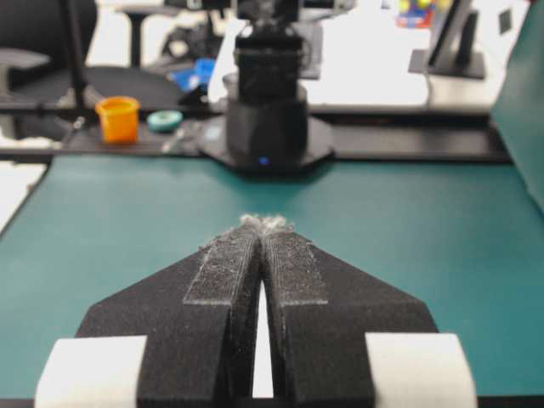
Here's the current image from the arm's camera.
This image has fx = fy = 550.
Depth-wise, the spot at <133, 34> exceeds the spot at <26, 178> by 1080 mm.
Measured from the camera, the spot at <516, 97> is 744 mm away.
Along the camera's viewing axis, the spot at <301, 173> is 797 mm out.
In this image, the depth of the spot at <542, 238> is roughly 656 mm.
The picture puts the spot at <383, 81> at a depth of 1103 mm.
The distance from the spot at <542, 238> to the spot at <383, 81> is 543 mm.
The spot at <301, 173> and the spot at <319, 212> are 107 mm apart.
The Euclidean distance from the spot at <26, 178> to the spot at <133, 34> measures 1220 mm.
